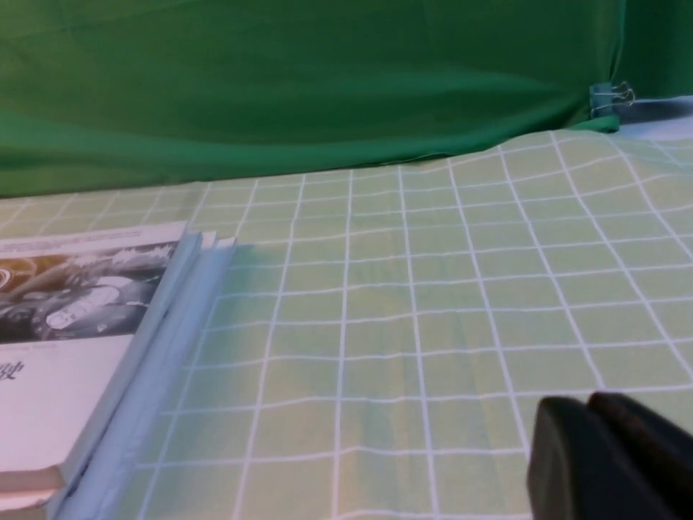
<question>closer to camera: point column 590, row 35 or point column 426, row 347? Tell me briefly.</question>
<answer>The closer one is point column 426, row 347.</answer>
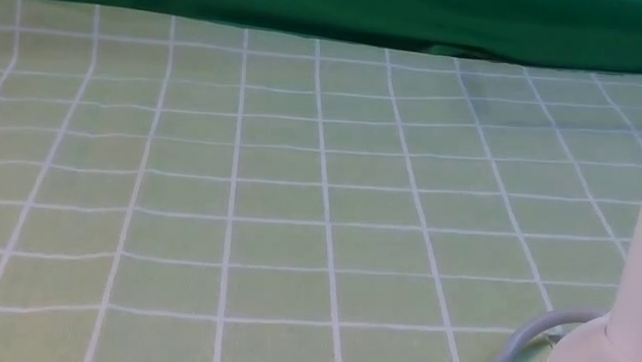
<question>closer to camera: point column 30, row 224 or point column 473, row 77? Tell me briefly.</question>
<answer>The closer one is point column 30, row 224.</answer>
